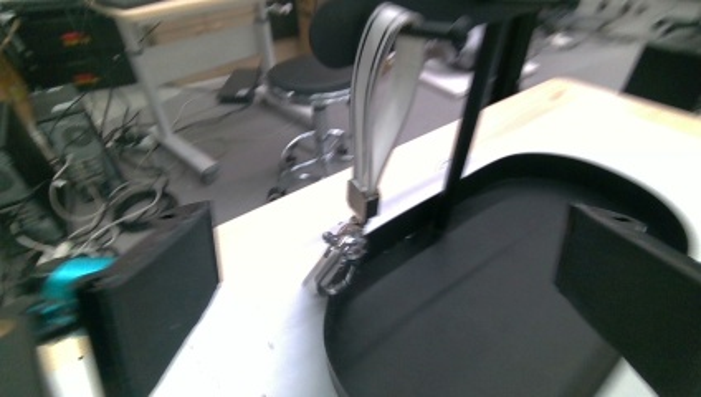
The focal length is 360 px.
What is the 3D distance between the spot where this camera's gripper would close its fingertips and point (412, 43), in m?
0.062

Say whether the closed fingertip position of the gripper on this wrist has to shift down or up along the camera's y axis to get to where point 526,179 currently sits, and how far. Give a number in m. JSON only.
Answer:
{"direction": "up", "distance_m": 0.026}

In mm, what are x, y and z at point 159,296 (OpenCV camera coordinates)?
(-35, 18, 65)

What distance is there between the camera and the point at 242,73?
7.256ft

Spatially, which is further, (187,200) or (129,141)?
(129,141)

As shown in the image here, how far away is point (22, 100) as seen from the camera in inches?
66.61

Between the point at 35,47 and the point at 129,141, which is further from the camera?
the point at 35,47

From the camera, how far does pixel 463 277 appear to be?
0.866 ft

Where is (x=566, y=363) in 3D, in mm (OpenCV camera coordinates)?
(129, 99, 213)

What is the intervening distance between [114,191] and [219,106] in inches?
32.05

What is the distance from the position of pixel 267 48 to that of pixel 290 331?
1663 millimetres

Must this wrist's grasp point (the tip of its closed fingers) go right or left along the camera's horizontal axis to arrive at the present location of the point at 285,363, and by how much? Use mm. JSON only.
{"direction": "left", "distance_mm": 49}

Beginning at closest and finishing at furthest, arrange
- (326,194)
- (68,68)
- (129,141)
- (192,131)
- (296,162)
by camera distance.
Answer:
(326,194)
(296,162)
(129,141)
(192,131)
(68,68)

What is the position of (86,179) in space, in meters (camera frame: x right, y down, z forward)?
(-0.968, -0.070, 1.305)

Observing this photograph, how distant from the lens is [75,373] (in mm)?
215

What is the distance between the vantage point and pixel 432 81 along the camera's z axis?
7.349 feet

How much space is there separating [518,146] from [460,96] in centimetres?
184.0

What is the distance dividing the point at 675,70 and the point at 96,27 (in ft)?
9.184

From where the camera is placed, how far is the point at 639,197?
0.298 meters

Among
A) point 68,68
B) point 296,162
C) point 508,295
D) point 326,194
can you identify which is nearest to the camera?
point 508,295

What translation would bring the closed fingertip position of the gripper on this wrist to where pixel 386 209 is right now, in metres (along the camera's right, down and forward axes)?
(0.023, 0.003, 0.223)

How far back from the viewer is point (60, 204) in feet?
4.088

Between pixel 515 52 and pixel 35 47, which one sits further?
pixel 35 47

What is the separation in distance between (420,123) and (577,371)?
1.752 m

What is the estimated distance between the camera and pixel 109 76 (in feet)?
6.995

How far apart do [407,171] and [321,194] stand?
0.315 ft

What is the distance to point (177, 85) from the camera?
2.208m
